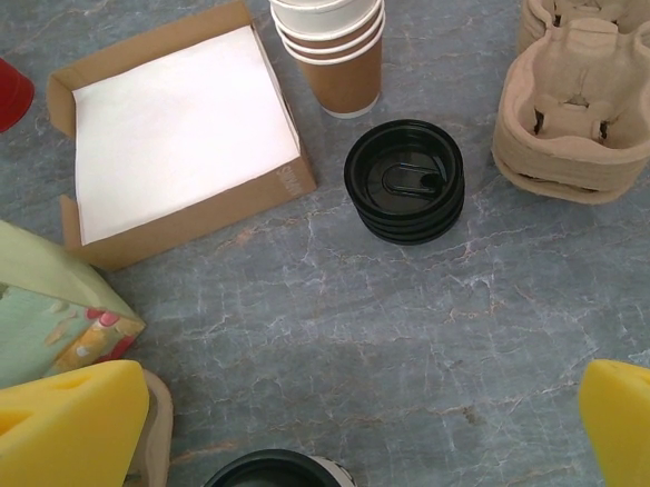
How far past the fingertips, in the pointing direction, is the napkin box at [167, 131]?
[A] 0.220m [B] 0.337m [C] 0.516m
B
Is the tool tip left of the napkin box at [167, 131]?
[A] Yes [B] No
B
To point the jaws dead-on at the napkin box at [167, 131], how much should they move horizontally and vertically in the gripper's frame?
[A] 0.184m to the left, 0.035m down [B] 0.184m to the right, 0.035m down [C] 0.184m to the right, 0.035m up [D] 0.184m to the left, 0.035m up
A
